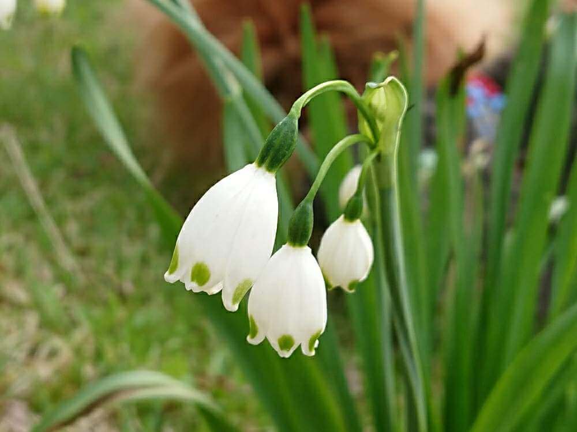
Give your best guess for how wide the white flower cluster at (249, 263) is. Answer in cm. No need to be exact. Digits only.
2

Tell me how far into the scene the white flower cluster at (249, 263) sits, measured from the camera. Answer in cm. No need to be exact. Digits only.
14

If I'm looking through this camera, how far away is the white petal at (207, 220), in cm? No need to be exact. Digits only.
14

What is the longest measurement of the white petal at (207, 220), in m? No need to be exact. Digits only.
0.02

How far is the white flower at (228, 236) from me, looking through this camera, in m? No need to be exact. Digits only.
0.14

